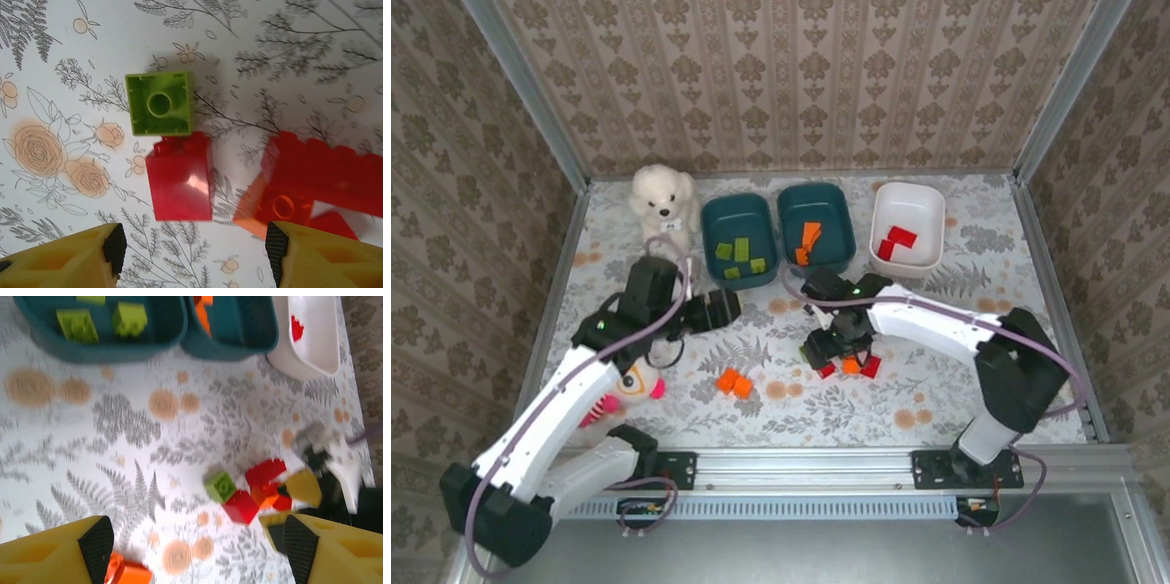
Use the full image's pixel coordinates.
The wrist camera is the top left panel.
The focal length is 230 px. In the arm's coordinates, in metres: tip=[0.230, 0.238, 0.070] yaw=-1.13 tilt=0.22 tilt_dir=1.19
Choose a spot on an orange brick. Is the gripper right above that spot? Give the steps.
Orange brick: pixel (275, 206)
Spot straight below the gripper: (203, 198)
Offset right in the picture ~ 0.039 m
Offset up in the picture ~ -0.009 m
Picture right, in the arm's axes = (cos(yaw), sin(yaw)) = (cos(-1.13), sin(-1.13)) = (0.427, -0.904)
Picture up, in the arm's axes = (-sin(yaw), cos(yaw)) = (0.904, 0.427)
Move = offset right * picture right + offset up * picture up = 0.039 * (0.427, -0.904) + (-0.009) * (0.904, 0.427) = (0.009, -0.039) m
Target = tip + move = (0.230, 0.238) + (0.009, -0.039) = (0.239, 0.199) m
Length of the move = sqrt(0.009**2 + (-0.039)**2) = 0.040 m
Lined up (within 0.02 m)? 0.040 >= 0.02, so no
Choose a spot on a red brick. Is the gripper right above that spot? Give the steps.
Red brick: pixel (181, 176)
Spot straight below the gripper: (203, 198)
Offset right in the picture ~ -0.010 m
Offset up in the picture ~ 0.012 m
Picture right, in the arm's axes = (cos(yaw), sin(yaw)) = (cos(-1.13), sin(-1.13)) = (0.427, -0.904)
Picture up, in the arm's axes = (-sin(yaw), cos(yaw)) = (0.904, 0.427)
Move = offset right * picture right + offset up * picture up = -0.010 * (0.427, -0.904) + 0.012 * (0.904, 0.427) = (0.007, 0.014) m
Target = tip + move = (0.230, 0.238) + (0.007, 0.014) = (0.237, 0.252) m
Length of the move = sqrt(0.007**2 + 0.014**2) = 0.016 m
Lined up (within 0.02 m)? 0.016 < 0.02, so yes
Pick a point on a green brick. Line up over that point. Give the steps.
Green brick: pixel (160, 103)
Spot straight below the gripper: (203, 198)
Offset right in the picture ~ -0.023 m
Offset up in the picture ~ 0.046 m
Picture right, in the arm's axes = (cos(yaw), sin(yaw)) = (cos(-1.13), sin(-1.13)) = (0.427, -0.904)
Picture up, in the arm's axes = (-sin(yaw), cos(yaw)) = (0.904, 0.427)
Move = offset right * picture right + offset up * picture up = -0.023 * (0.427, -0.904) + 0.046 * (0.904, 0.427) = (0.032, 0.040) m
Target = tip + move = (0.230, 0.238) + (0.032, 0.040) = (0.262, 0.278) m
Length of the move = sqrt(0.032**2 + 0.040**2) = 0.051 m
Lined up before the move (within 0.02 m)? 0.051 >= 0.02, so no
